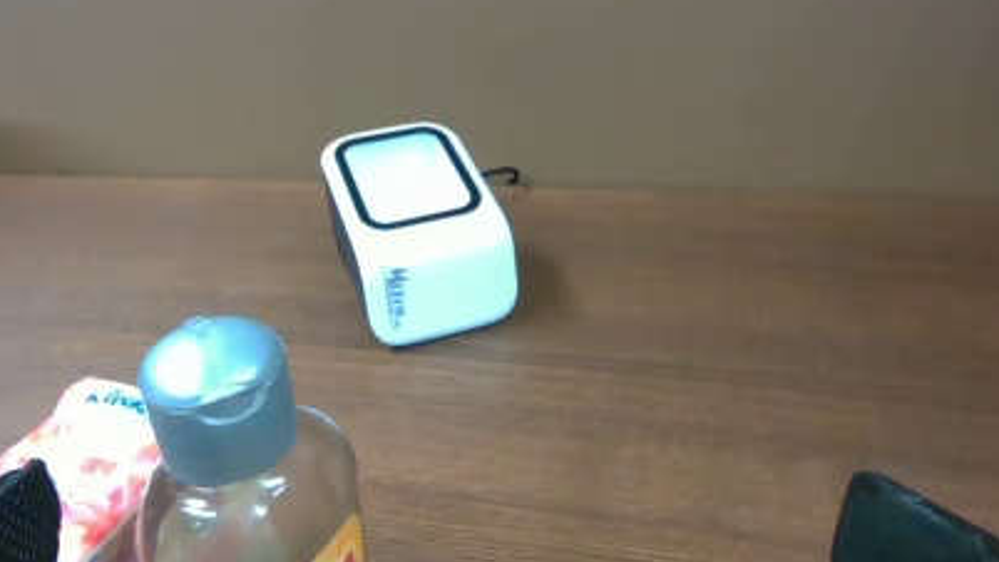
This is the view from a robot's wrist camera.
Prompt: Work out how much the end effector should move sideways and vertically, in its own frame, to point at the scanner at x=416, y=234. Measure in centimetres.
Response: 2 centimetres left and 12 centimetres down

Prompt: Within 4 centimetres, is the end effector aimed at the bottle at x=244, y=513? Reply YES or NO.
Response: NO

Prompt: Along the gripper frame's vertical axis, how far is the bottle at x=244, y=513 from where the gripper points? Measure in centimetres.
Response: 6 centimetres down

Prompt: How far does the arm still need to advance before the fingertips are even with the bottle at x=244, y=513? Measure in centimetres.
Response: 6 centimetres

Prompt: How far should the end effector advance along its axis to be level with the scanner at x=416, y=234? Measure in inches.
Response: 13 inches

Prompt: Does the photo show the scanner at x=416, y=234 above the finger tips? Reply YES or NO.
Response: YES

